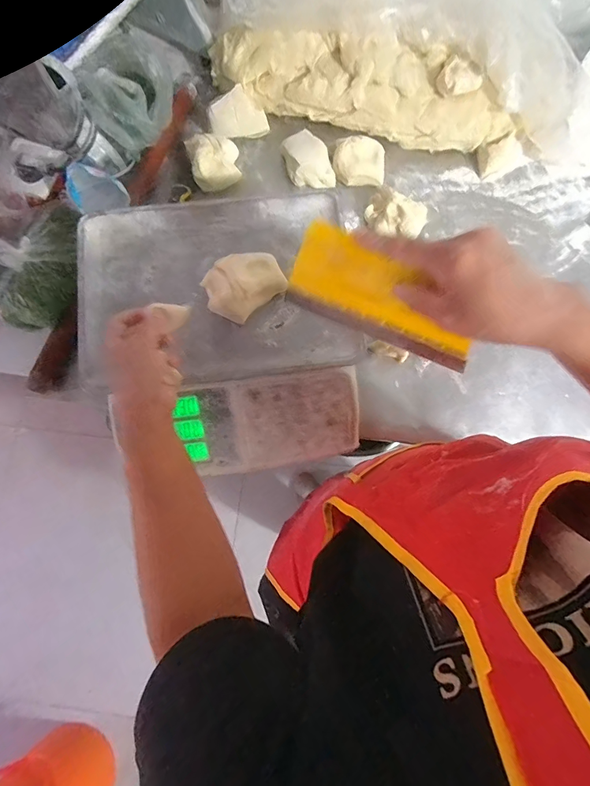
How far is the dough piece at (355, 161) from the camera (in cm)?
61.3
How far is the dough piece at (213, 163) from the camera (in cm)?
61.3
